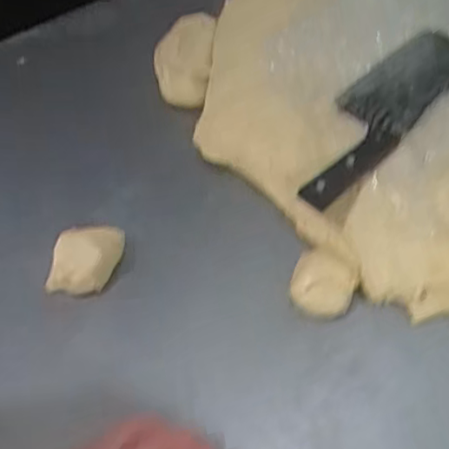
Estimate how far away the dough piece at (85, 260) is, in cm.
56.7
